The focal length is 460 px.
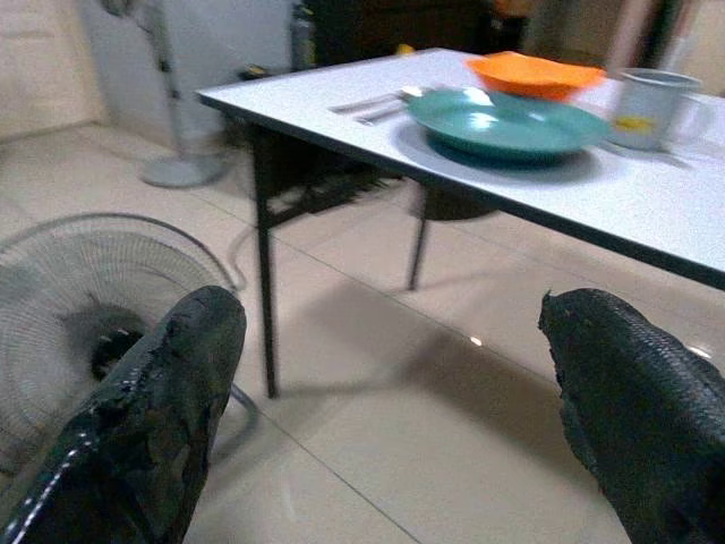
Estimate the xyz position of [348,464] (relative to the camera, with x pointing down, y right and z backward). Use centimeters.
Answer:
(40.6, -3.0, -94.4)

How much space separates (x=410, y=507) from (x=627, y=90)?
0.786 meters

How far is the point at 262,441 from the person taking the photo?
0.978 meters

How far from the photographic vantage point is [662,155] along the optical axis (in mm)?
543

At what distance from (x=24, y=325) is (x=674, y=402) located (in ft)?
2.672

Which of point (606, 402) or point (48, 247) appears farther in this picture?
point (48, 247)

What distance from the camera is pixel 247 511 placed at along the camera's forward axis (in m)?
0.864

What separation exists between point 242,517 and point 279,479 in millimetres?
92

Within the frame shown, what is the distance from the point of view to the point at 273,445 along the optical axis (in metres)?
0.970

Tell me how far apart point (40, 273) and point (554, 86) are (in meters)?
0.767

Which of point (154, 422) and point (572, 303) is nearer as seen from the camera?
point (154, 422)

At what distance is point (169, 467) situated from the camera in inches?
2.62

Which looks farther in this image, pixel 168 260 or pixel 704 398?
pixel 168 260

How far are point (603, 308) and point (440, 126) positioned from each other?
1.600 feet

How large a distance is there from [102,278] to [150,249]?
0.274 ft

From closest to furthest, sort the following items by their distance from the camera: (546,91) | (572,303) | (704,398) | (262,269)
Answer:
(704,398), (572,303), (546,91), (262,269)

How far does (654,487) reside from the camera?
65 millimetres

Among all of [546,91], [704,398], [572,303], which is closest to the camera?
[704,398]

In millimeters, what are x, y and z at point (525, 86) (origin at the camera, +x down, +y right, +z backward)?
(-230, 207, -584)

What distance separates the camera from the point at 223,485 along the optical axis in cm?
89.9

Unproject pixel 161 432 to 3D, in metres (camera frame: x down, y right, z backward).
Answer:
(0.023, -0.028, -0.064)

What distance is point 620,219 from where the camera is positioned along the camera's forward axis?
411mm

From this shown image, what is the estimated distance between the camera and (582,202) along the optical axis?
1.427 ft
